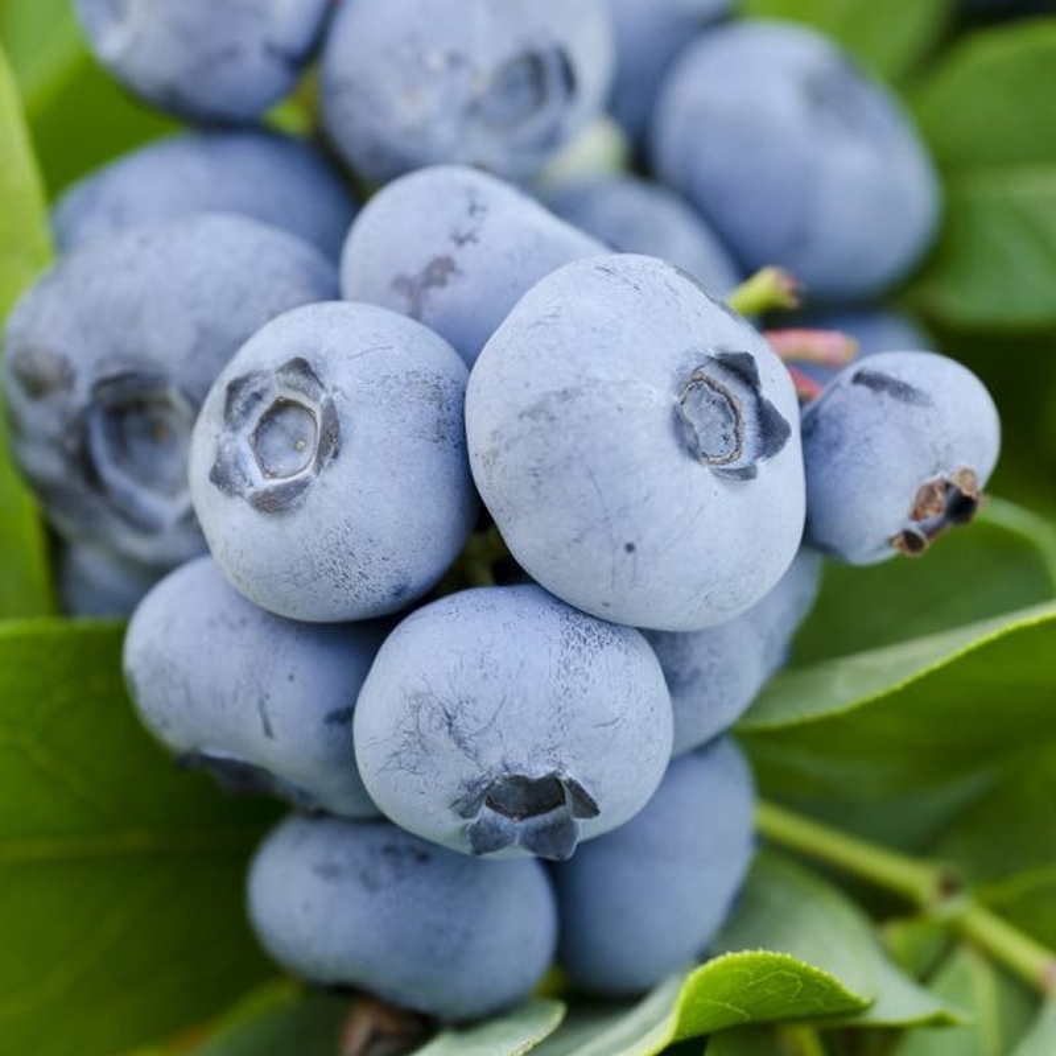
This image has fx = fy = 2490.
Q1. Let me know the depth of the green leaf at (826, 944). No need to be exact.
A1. About 5 in.

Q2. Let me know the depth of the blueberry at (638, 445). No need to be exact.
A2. About 4 in.

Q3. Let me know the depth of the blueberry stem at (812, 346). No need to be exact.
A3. About 5 in.

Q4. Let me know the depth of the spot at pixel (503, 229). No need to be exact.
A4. About 4 in.

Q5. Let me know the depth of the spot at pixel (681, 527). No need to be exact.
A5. About 4 in.

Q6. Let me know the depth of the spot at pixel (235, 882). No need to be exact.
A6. About 5 in.

